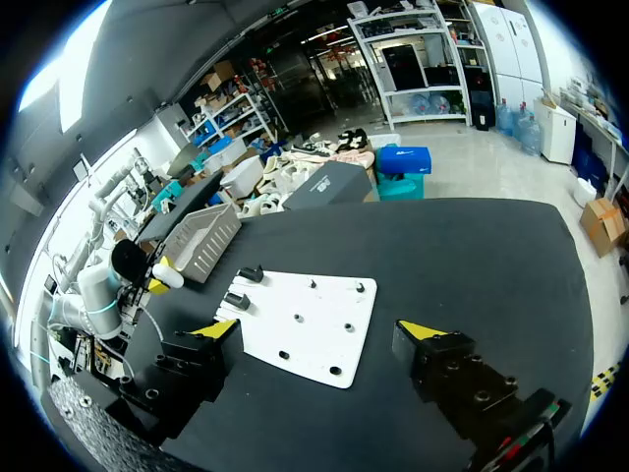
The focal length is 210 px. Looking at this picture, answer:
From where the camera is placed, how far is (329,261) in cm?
36.0

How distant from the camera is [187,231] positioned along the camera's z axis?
716mm

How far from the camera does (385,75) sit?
1.97 metres

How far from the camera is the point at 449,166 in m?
1.56

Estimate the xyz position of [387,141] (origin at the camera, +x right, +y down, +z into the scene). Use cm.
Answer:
(53.2, -81.7, 138.9)

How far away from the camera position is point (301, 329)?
0.932 ft

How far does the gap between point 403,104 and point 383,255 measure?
302.6cm

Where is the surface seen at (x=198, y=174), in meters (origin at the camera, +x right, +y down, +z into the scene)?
(-2.065, -1.240, 2.962)

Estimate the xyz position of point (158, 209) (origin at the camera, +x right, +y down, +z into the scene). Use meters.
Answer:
(-1.793, -0.415, 1.791)

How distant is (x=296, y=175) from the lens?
98.7 cm

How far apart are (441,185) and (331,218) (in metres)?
1.48

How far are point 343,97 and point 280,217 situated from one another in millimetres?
4222

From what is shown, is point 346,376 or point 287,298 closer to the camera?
point 346,376

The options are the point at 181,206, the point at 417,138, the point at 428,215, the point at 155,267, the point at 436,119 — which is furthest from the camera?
the point at 436,119

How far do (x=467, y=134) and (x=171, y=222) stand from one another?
3.18 metres

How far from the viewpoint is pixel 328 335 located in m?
0.26

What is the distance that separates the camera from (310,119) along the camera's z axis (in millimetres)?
3938

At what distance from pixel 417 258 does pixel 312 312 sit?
0.588ft

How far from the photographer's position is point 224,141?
2.36 meters

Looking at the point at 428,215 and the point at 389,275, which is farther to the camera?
the point at 428,215

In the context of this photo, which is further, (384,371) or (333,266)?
(333,266)

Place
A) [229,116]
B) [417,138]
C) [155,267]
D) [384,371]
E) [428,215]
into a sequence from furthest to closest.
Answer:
[229,116], [417,138], [428,215], [155,267], [384,371]

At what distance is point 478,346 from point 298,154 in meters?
1.23
